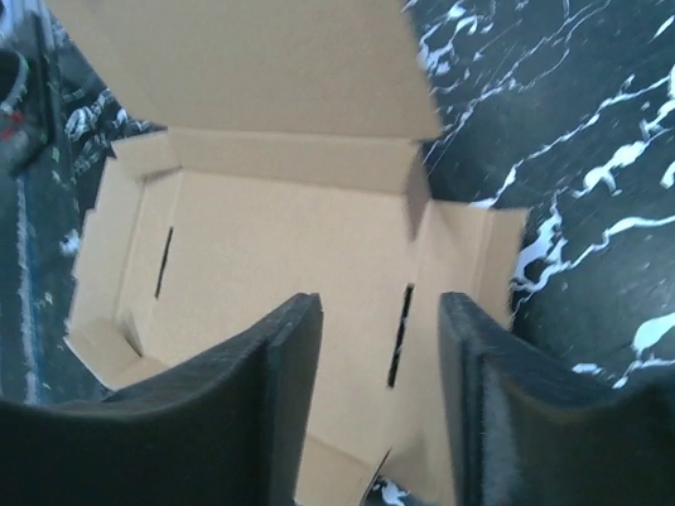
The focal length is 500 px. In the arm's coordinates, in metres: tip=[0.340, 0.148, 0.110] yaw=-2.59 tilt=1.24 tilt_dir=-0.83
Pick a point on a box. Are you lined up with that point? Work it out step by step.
Box: pixel (269, 49)
Spot straight below the gripper: (479, 336)
Error right in the image ≈ -0.057 m
Error up in the image ≈ 0.116 m
Image right, in the arm's axes = (cos(yaw), sin(yaw)) = (cos(-2.59), sin(-2.59)) = (-0.852, -0.524)
Image up, in the arm's axes = (-sin(yaw), cos(yaw)) = (0.524, -0.852)
Move = error right * image right + error up * image up = -0.057 * (-0.852, -0.524) + 0.116 * (0.524, -0.852) = (0.109, -0.069) m
Goal = tip + move = (0.340, 0.148) + (0.109, -0.069) = (0.449, 0.079) m
Length of the move = sqrt(0.109^2 + (-0.069)^2) = 0.129 m
Lined up (within 0.02 m)? 0.129 >= 0.02, so no
